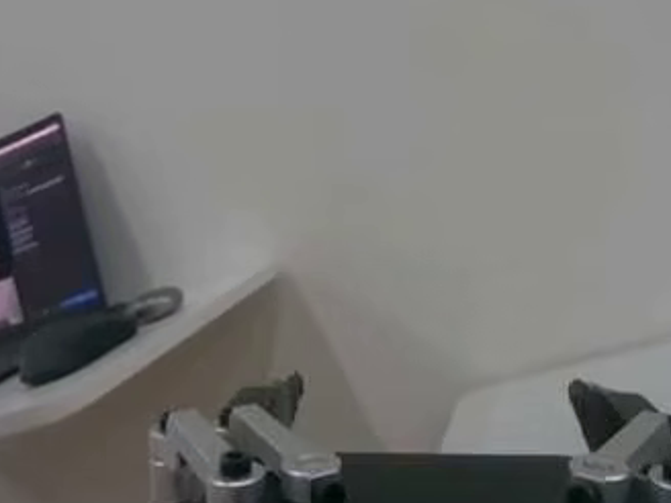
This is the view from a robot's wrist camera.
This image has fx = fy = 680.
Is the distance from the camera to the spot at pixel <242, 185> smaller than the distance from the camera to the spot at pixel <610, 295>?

no

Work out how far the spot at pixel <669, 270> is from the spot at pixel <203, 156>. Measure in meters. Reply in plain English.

I'd say 0.543 m.

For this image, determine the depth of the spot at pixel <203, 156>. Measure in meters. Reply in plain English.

I'd say 0.824 m.

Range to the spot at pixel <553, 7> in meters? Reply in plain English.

Its depth is about 0.636 m.

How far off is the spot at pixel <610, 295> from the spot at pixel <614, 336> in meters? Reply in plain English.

Roughly 0.045 m.

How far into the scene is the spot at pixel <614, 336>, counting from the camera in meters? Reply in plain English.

Approximately 0.692 m.

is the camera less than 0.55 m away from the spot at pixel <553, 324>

no

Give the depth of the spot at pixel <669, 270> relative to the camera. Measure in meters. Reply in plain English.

The spot at pixel <669, 270> sits about 0.657 m away.

